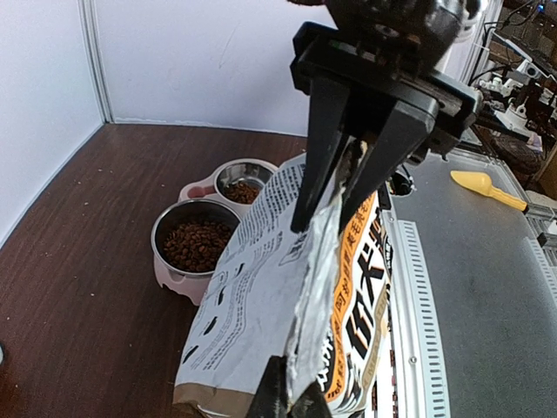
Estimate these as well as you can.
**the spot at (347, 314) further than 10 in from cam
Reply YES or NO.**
NO

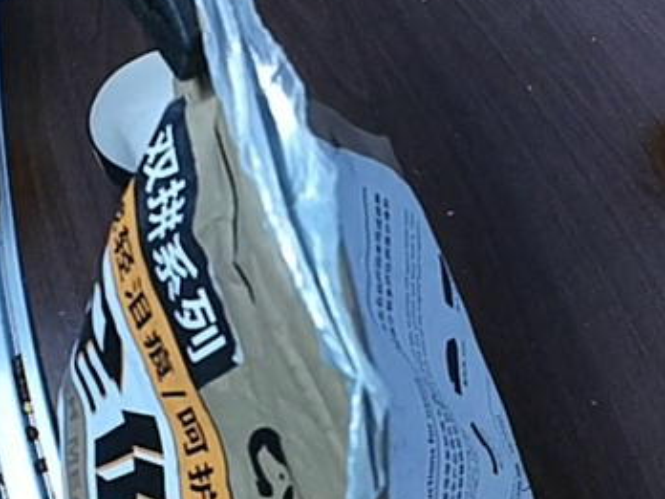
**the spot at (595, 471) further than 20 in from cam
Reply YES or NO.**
NO

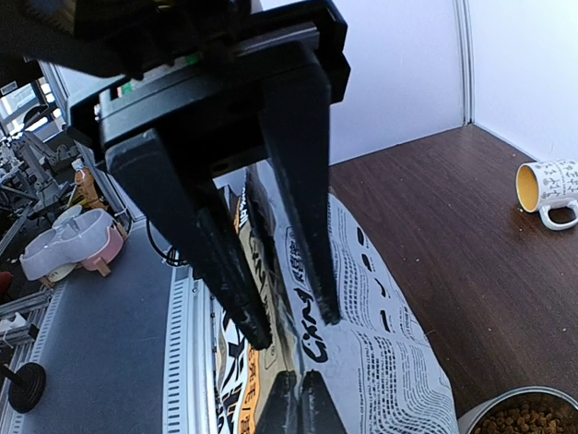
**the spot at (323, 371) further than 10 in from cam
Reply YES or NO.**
NO

